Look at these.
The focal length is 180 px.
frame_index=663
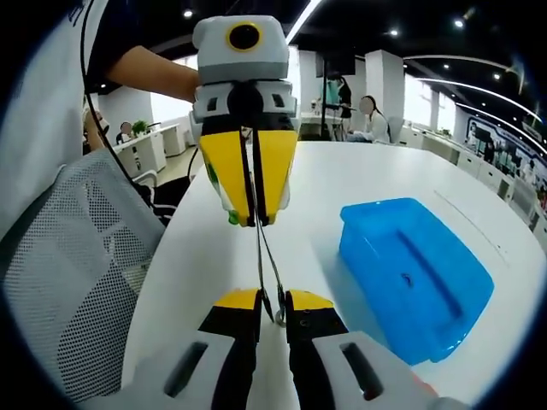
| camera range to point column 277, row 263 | 18cm |
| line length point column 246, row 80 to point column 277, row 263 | 18cm |
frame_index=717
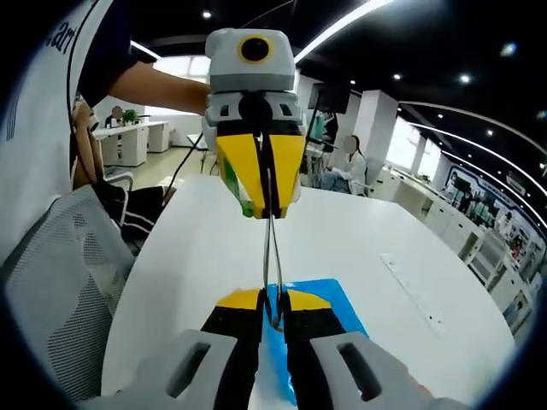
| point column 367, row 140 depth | 343cm |
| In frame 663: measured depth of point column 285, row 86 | 13cm |
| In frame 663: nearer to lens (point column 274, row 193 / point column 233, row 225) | point column 274, row 193 |
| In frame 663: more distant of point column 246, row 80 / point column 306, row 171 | point column 306, row 171 |
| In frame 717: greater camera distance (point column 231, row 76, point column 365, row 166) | point column 365, row 166 |
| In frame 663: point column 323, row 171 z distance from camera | 40cm |
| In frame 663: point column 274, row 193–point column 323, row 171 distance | 35cm |
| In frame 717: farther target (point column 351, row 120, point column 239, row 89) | point column 351, row 120 |
